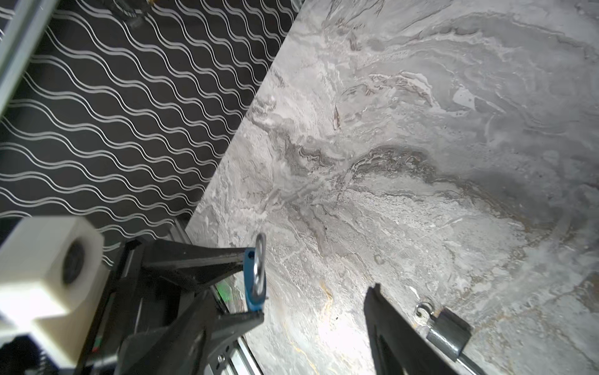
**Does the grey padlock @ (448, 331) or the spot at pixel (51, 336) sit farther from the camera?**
Probably the grey padlock @ (448, 331).

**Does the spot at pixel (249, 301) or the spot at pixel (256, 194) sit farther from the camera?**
Probably the spot at pixel (256, 194).

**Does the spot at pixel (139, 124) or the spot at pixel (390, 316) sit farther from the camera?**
Probably the spot at pixel (139, 124).

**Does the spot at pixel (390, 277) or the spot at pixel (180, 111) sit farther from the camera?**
Probably the spot at pixel (180, 111).

